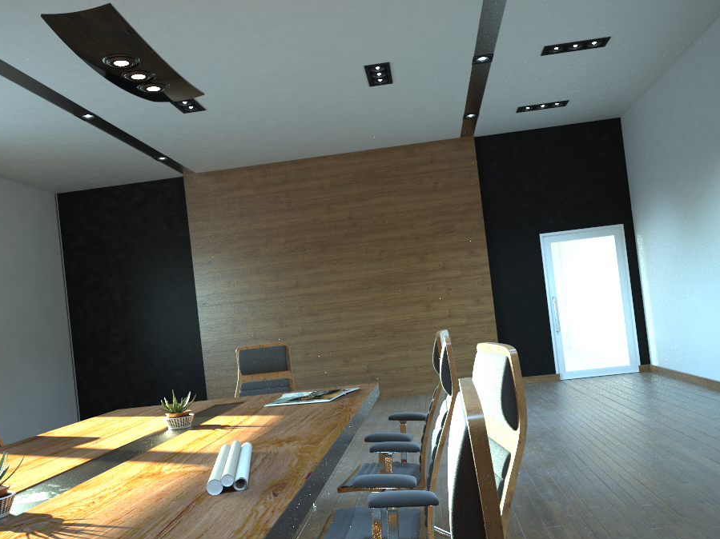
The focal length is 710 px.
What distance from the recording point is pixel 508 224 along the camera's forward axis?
34.4 ft

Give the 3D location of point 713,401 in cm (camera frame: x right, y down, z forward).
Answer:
(353, 133, 704)

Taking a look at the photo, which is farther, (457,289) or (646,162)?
(457,289)

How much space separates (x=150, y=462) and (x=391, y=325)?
8.05 metres

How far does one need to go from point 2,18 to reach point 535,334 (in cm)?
778

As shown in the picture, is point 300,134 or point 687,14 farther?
point 300,134

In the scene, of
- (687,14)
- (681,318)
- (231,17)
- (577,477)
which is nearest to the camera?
(577,477)

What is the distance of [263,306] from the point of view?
10692 mm

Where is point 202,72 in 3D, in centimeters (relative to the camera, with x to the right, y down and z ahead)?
(-149, -187, 681)

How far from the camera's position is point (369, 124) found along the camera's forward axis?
928cm

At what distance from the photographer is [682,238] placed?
842 cm

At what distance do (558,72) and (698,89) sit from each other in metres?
1.46

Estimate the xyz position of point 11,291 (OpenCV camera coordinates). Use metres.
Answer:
(-4.76, 0.30, 9.70)

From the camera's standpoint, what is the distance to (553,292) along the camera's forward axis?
10380 mm

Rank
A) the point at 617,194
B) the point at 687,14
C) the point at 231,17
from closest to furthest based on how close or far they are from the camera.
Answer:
the point at 231,17 < the point at 687,14 < the point at 617,194

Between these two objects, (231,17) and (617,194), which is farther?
(617,194)

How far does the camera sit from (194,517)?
1.69 meters

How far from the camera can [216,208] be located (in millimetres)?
10853

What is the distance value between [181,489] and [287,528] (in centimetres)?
49

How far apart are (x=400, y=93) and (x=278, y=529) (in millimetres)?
7072

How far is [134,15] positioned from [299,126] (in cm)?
366

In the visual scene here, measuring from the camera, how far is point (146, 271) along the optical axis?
11.0 meters

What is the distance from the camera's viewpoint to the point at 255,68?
6.86m
